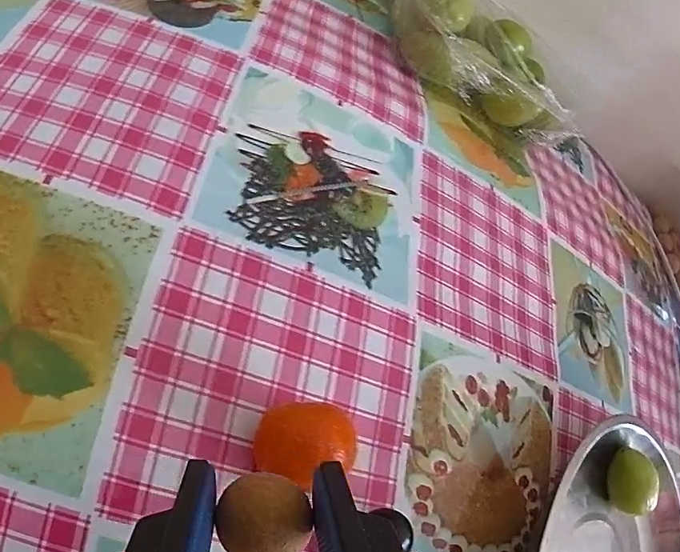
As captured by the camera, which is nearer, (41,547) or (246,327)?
(41,547)

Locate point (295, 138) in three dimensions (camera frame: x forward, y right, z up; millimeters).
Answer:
(255, -22, 74)

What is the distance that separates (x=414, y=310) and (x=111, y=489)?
16.5cm

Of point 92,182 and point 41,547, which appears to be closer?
point 41,547

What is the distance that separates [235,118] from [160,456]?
169 millimetres

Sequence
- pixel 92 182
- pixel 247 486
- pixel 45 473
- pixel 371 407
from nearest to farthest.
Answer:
1. pixel 247 486
2. pixel 45 473
3. pixel 92 182
4. pixel 371 407

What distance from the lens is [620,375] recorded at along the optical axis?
34.5cm

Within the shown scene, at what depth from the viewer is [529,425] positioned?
26.1cm

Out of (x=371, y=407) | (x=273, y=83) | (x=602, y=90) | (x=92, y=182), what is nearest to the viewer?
(x=92, y=182)

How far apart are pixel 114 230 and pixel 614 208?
492mm

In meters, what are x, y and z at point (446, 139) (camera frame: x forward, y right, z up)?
(0.328, 0.075, 0.095)

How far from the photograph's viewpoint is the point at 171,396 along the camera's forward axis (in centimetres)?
16.8

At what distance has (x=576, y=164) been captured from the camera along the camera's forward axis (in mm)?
460

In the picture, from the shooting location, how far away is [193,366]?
6.95 inches

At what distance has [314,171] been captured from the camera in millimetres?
253

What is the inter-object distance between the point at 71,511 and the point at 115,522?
0.016 m

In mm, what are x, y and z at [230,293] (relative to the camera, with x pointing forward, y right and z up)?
(198, -45, -7)

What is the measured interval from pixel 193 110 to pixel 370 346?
144 millimetres

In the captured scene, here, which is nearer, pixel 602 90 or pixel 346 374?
pixel 346 374

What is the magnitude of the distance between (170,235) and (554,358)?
0.805 feet

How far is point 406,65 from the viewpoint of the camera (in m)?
0.359

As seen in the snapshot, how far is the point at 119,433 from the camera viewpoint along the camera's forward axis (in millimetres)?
152

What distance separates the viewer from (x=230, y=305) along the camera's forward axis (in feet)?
0.642
